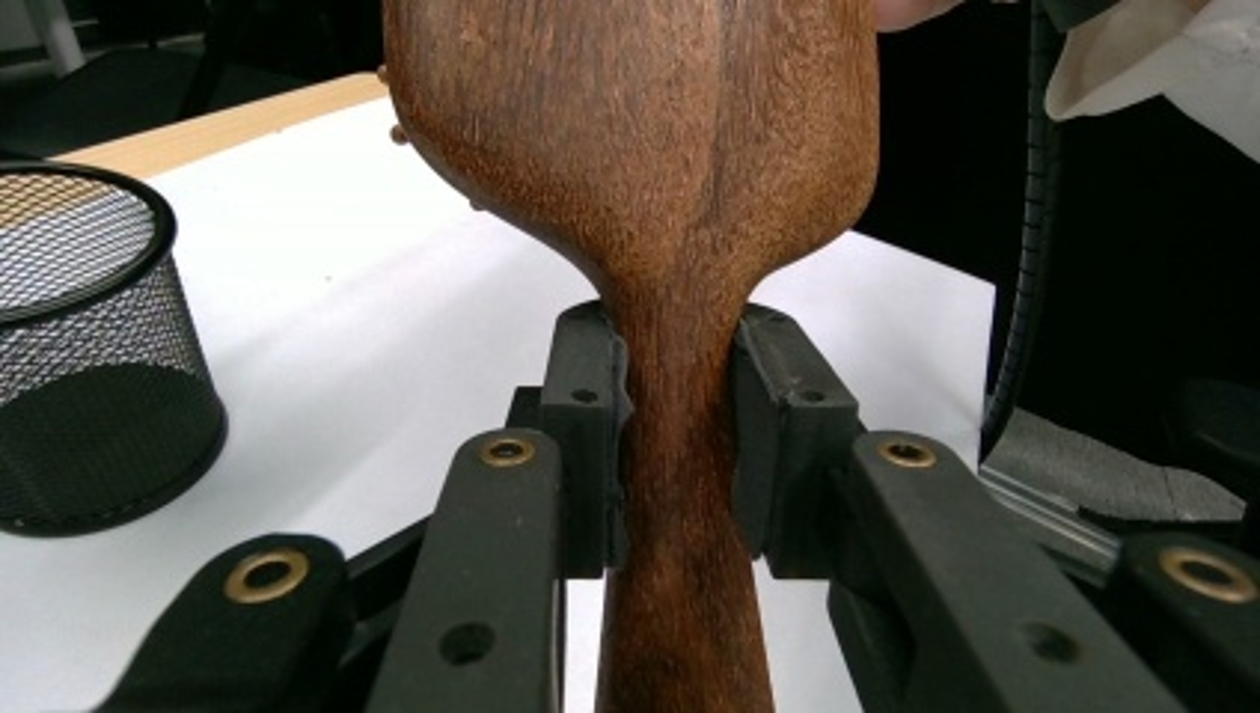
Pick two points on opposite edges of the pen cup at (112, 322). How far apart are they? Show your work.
Real span ≈ 12.3 cm
Edge pixels: (112, 173), (112, 524)
Span in pixels = 524 − 173 = 351 px
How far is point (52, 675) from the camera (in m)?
0.194
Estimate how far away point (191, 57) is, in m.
1.013
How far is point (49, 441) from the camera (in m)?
0.199
